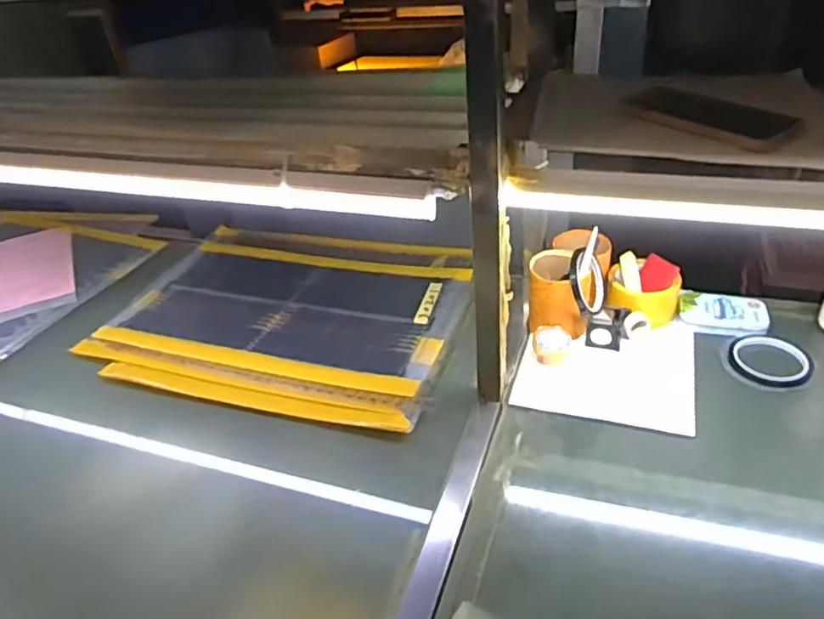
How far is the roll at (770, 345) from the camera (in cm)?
77.3
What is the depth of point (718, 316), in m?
0.826
